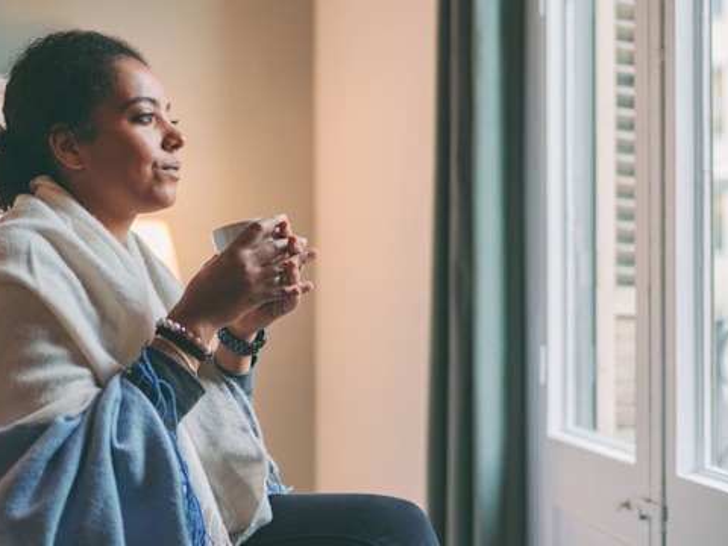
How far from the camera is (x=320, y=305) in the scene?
3.13 metres

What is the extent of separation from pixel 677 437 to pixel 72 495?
3.55 ft

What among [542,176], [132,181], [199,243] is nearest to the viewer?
[132,181]

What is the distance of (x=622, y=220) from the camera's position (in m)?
1.81

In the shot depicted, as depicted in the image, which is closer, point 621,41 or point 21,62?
point 21,62

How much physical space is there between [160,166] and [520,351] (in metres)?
1.06

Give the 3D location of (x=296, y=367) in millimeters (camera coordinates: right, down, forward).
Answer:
(-233, 327, 3104)

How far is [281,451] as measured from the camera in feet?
10.1

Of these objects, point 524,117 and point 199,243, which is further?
point 199,243

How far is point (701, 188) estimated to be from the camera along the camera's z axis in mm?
1588

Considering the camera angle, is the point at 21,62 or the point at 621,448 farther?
the point at 621,448

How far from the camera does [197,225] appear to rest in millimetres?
2966

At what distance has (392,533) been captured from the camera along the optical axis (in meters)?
1.16

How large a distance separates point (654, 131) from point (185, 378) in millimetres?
1028

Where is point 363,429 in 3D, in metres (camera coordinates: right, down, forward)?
(0.00, 0.49, 2.79)

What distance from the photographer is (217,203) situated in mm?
2984

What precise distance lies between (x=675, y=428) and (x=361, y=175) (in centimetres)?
143

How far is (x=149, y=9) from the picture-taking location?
292cm

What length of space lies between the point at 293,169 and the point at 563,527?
5.36 ft

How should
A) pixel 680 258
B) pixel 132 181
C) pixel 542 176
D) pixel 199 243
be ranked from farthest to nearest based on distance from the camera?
pixel 199 243, pixel 542 176, pixel 680 258, pixel 132 181

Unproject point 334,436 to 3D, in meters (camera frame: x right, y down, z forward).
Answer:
(-0.10, 0.54, 3.01)

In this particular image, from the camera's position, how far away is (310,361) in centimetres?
313

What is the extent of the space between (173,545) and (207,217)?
6.97 ft
